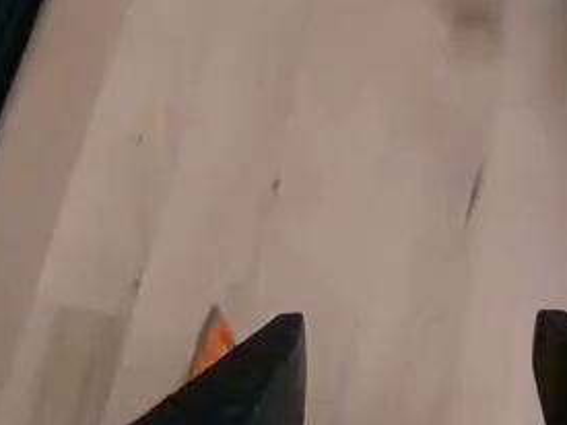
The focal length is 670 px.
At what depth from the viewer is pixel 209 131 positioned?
30.9cm

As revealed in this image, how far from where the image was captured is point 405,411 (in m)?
0.26

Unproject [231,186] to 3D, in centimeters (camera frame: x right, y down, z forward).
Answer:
(-2.2, -1.1, 29.8)

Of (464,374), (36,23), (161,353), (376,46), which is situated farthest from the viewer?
(36,23)

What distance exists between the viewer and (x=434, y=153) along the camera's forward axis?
0.29 m

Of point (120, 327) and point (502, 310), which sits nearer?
point (502, 310)

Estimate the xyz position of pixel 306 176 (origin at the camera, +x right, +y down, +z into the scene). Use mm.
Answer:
(10, -15, 294)

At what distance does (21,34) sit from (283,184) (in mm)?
154

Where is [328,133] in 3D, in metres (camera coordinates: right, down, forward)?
(0.021, -0.035, 0.299)

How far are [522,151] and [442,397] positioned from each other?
11.0cm

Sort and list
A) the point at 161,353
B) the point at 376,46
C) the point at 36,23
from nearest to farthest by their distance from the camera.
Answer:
the point at 161,353 < the point at 376,46 < the point at 36,23

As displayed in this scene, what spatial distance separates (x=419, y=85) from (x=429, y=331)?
4.34 inches

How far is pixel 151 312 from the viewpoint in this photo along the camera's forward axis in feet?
0.94

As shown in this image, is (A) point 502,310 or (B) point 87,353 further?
(B) point 87,353

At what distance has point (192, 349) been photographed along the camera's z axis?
0.909 ft

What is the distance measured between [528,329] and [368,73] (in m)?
0.13

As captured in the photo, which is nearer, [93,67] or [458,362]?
[458,362]

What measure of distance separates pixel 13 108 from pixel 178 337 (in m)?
0.14

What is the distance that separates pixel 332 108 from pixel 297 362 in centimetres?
22.0

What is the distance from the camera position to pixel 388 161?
0.29 meters

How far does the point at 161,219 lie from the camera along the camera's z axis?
0.978 feet

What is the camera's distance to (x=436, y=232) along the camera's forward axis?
27.7cm

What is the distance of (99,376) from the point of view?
28.0cm
